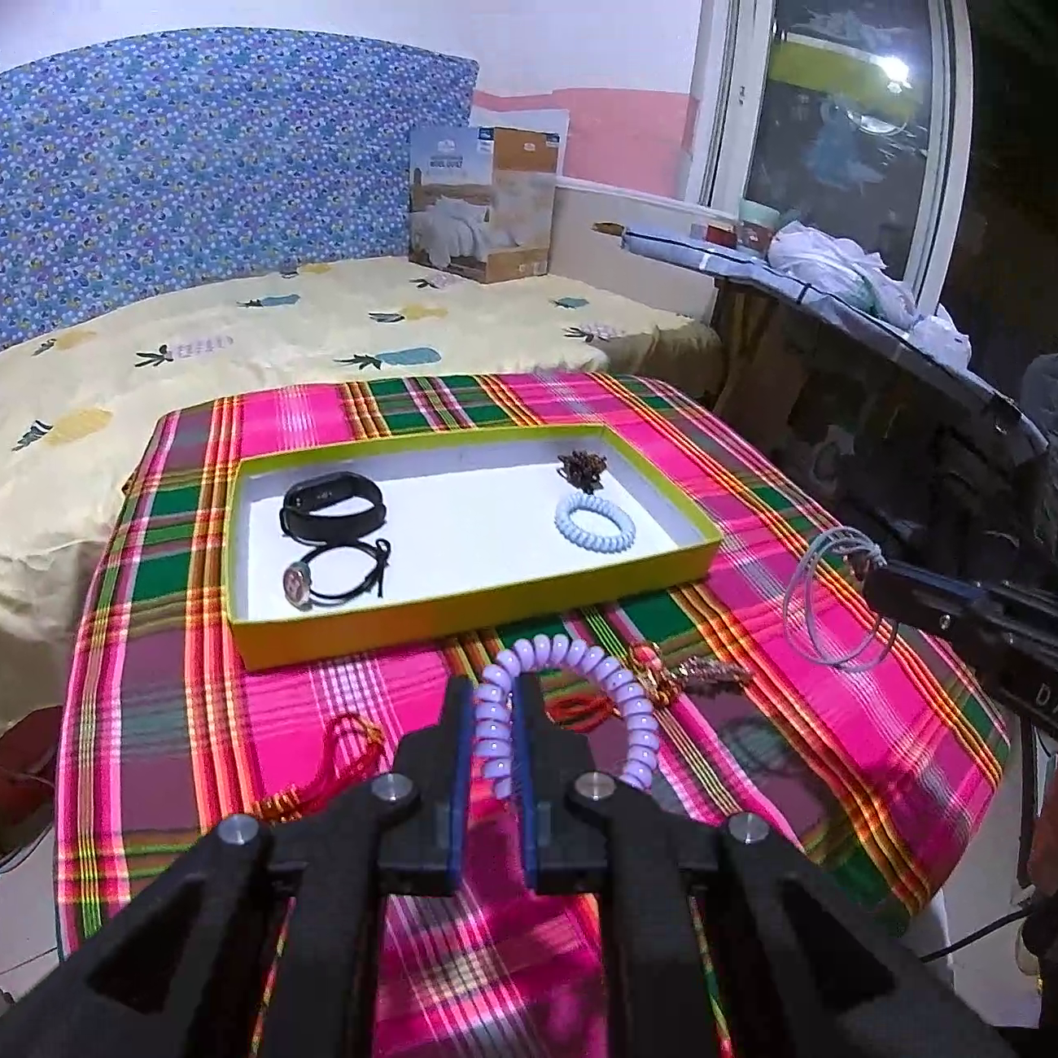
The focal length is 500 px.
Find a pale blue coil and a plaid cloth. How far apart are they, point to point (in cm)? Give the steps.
Pale blue coil: at (607, 545), depth ~ 30.6 cm
Plaid cloth: at (878, 769), depth ~ 19.7 cm
Offset in the image plane ~ 19.0 cm
Depth offset = 30.6 - 19.7 = 10.9 cm
Distance = sqrt(offset in the image plane**2 + depth offset**2) = sqrt(19.0**2 + 10.9**2) = 21.9 cm
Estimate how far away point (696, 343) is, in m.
1.101
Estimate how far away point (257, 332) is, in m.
0.844
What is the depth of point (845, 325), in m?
0.488
